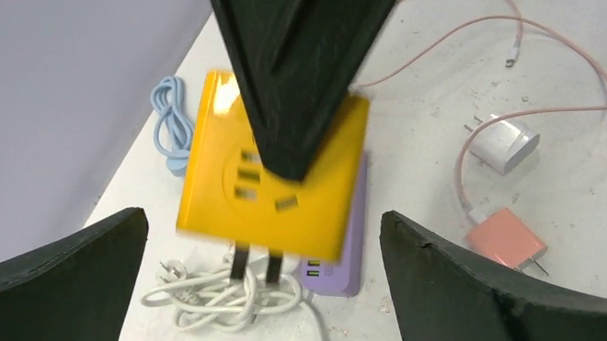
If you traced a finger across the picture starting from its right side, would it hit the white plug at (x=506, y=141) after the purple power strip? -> no
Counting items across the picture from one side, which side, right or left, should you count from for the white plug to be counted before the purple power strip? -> right
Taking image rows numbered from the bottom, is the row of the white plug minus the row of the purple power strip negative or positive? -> positive
